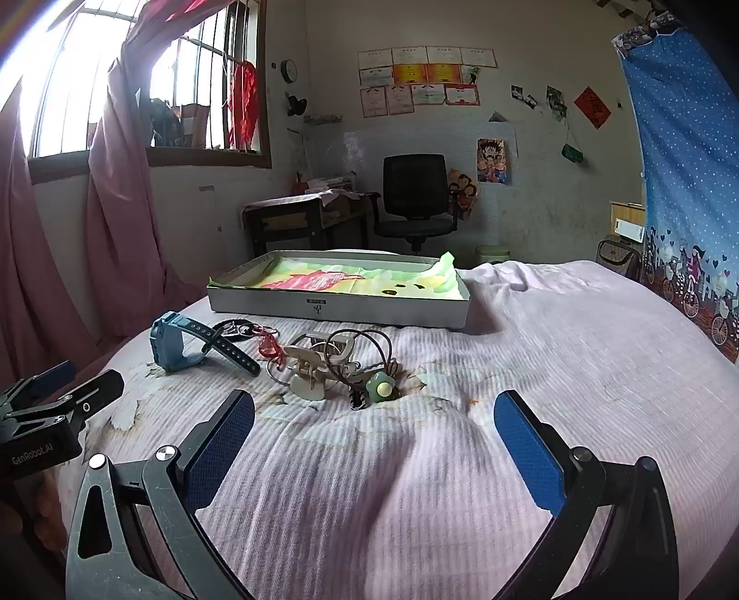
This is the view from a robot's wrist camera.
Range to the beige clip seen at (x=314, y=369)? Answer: 220 mm
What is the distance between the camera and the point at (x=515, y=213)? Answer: 2008 mm
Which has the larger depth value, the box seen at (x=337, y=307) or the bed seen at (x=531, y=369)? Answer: The box
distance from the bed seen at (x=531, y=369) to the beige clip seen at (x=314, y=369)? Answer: 202 mm
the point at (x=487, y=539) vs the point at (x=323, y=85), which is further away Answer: The point at (x=323, y=85)
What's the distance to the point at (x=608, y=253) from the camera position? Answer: 1109 mm
